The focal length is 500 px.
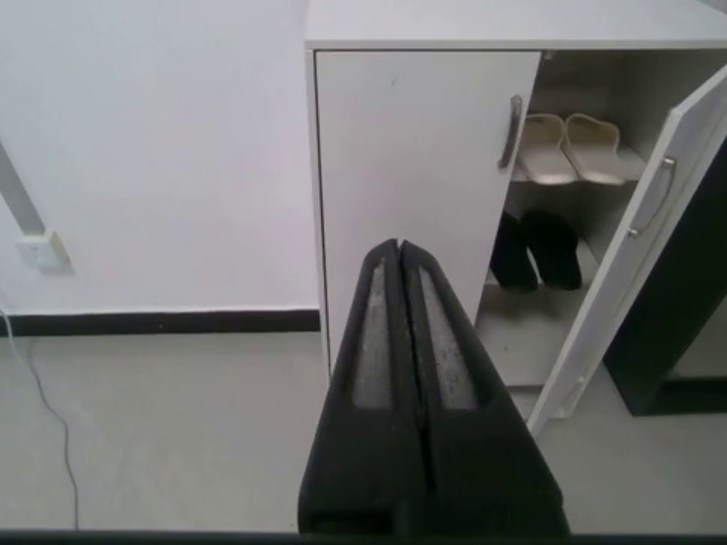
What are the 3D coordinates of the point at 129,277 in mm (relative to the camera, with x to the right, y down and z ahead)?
(-511, 12, 1074)

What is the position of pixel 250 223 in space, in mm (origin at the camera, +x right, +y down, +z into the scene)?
(-227, -98, 993)

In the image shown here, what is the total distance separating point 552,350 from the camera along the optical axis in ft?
3.337

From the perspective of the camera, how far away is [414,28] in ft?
1.712

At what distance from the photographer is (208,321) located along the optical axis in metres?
1.164

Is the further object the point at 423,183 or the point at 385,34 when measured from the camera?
the point at 423,183

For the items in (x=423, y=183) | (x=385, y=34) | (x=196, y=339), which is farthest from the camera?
(x=196, y=339)

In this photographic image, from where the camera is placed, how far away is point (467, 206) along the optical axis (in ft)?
2.165

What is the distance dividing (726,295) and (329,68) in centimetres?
73.6

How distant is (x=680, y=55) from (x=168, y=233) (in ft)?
2.983

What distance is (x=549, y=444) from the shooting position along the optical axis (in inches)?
40.50

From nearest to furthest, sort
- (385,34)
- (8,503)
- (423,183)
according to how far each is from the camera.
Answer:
(385,34)
(423,183)
(8,503)

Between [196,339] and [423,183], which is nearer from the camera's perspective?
[423,183]

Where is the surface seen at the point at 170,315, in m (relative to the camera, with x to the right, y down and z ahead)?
(-0.450, 0.100, 1.147)

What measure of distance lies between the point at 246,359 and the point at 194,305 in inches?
6.83

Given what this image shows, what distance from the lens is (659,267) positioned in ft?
3.072

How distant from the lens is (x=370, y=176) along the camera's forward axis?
610 mm

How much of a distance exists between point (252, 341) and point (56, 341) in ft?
1.509

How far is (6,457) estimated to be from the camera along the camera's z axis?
0.970m

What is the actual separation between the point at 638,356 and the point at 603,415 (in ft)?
0.524

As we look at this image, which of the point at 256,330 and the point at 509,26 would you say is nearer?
the point at 509,26

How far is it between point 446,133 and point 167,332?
2.873ft

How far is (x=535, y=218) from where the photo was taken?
37.71 inches
